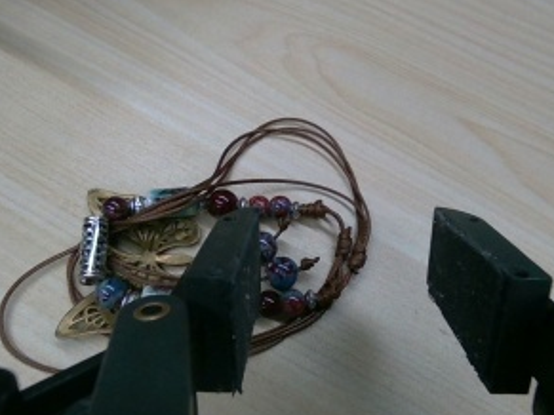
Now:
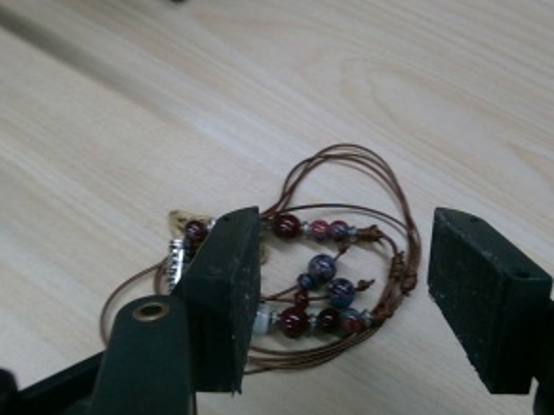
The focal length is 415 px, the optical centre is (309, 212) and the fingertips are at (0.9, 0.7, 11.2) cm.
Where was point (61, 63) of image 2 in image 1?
out of view
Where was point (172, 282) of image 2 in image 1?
[85, 266]
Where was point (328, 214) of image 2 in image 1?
[268, 190]
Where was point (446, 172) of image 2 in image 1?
[396, 147]
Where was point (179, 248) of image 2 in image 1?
[94, 226]
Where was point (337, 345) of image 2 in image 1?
[279, 331]
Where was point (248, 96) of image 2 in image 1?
[183, 70]
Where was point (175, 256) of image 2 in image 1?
[89, 236]
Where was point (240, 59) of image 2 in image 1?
[176, 34]
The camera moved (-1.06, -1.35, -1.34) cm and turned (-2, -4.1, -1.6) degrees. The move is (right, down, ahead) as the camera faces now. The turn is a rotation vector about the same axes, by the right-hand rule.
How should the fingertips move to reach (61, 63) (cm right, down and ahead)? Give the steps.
In image 1: out of view, so can't triangulate
Depth by eye ≈ 18.0 cm
Right of the camera = (x − centre x) × depth ÷ focal length = (61 − 309) × 18.0 ÷ 415 = -10.8 cm
Down from the camera = (y − centre y) × depth ÷ focal length = (63 − 212) × 18.0 ÷ 415 = -6.5 cm
Offset = (right, down, depth) − fingertips = (-10.8, -6.5, 18.0) − (0.9, 0.7, 11.2) = (-11.7, -7.2, 6.8) cm
Between the fingers? no
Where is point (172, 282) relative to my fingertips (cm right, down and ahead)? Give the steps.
In image 1: (85, 266)
Lens distortion: small
Corrected for the turn = (85, 266) rotated by (2, 4.1, 1.6) degrees = (122, 244)
Parallax in x = 122 − 172 = -50 px
Pixels from centre = 122 − 309 = -187 px
Depth = (focal length × move right − pixels from centre × move ahead) ÷ parallax = (415 × (-1.06) − (-187) × (-1.34)) ÷ (-50) = (-439.9 − 250.58) ÷ (-50) = -690.48 ÷ (-50) = 13.8 cm
Right of the camera = (x − centre x) × depth ÷ focal length = (172 − 309) × 13.8 ÷ 415 = -4.6 cm
Down from the camera = (y − centre y) × depth ÷ focal length = (282 − 212) × 13.8 ÷ 415 = 2.3 cm
Offset = (right, down, depth) − fingertips = (-4.6, 2.3, 13.8) − (0.9, 0.7, 11.2) = (-5.5, 1.6, 2.6) cm
Between the fingers? no
